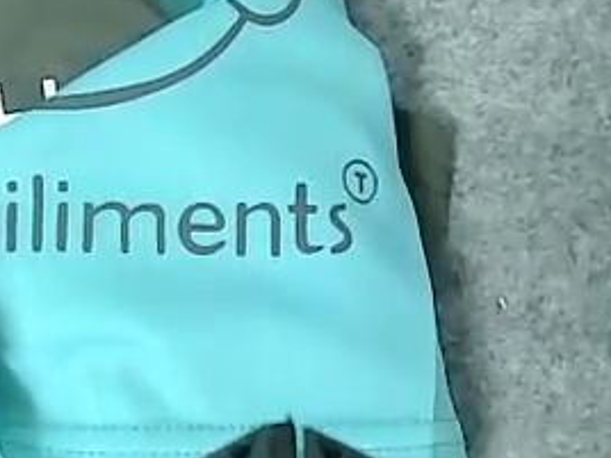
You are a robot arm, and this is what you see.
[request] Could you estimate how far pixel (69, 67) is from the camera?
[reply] 0.257 m
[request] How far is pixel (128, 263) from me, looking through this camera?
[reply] 0.253 m
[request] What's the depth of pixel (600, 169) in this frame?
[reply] 0.300 m
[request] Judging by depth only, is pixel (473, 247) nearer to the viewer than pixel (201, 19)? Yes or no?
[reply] No
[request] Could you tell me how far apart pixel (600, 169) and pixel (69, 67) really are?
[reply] 0.152 m
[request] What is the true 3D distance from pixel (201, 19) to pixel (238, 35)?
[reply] 0.010 m
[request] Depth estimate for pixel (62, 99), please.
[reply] 0.252 m
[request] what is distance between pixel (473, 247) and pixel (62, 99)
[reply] 0.124 m
